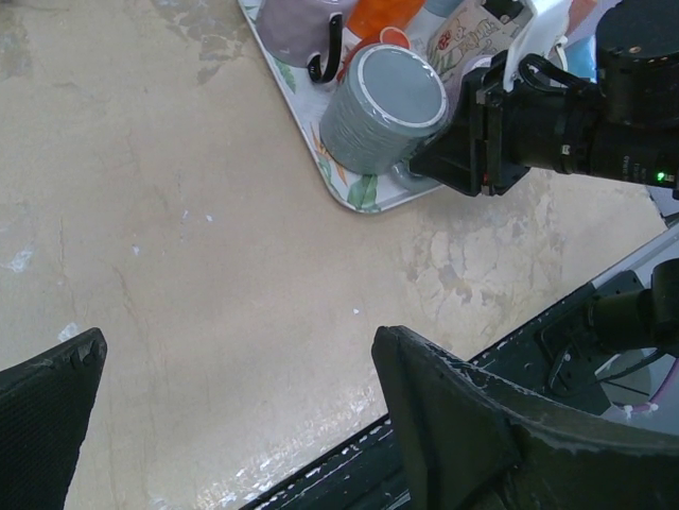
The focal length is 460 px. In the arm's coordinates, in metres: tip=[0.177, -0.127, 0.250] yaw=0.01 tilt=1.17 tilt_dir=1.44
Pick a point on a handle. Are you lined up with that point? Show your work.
Handle: at (320, 77)
Where the gripper would land if lowered straight down: (163, 377)
Error right in the picture ≈ 0.133 m
Error up in the picture ≈ 0.302 m
Picture right, in the arm's axes = (cos(yaw), sin(yaw)) = (cos(0.01), sin(0.01)) = (1.000, 0.010)
Picture up, in the arm's axes = (-sin(yaw), cos(yaw)) = (-0.010, 1.000)
Move = error right × picture right + error up × picture up = 0.133 × (1.000, 0.010) + 0.302 × (-0.010, 1.000) = (0.130, 0.303) m
Target = tip + move = (0.177, -0.127) + (0.130, 0.303) = (0.307, 0.176) m
Distance to move = √(0.130² + 0.303²) = 0.330 m
Lined up (within 0.02 m)? 0.330 ≥ 0.02, so no
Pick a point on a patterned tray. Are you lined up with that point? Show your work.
Patterned tray: at (367, 193)
Where the gripper would land if lowered straight down: (163, 377)
Error right in the picture ≈ 0.194 m
Error up in the picture ≈ 0.189 m
Picture right, in the arm's axes = (cos(yaw), sin(yaw)) = (cos(0.01), sin(0.01)) = (1.000, 0.010)
Picture up, in the arm's axes = (-sin(yaw), cos(yaw)) = (-0.010, 1.000)
Move = error right × picture right + error up × picture up = 0.194 × (1.000, 0.010) + 0.189 × (-0.010, 1.000) = (0.192, 0.191) m
Target = tip + move = (0.177, -0.127) + (0.192, 0.191) = (0.369, 0.064) m
Distance to move = √(0.192² + 0.191²) = 0.271 m
Lined up (within 0.02 m)? 0.271 ≥ 0.02, so no
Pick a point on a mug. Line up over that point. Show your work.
Mug: at (298, 23)
Where the gripper would land if lowered straight down: (163, 377)
Error right in the picture ≈ 0.094 m
Error up in the picture ≈ 0.327 m
Picture right, in the arm's axes = (cos(yaw), sin(yaw)) = (cos(0.01), sin(0.01)) = (1.000, 0.010)
Picture up, in the arm's axes = (-sin(yaw), cos(yaw)) = (-0.010, 1.000)
Move = error right × picture right + error up × picture up = 0.094 × (1.000, 0.010) + 0.327 × (-0.010, 1.000) = (0.091, 0.328) m
Target = tip + move = (0.177, -0.127) + (0.091, 0.328) = (0.268, 0.201) m
Distance to move = √(0.091² + 0.328²) = 0.340 m
Lined up before the move (within 0.02 m)? 0.340 ≥ 0.02, so no
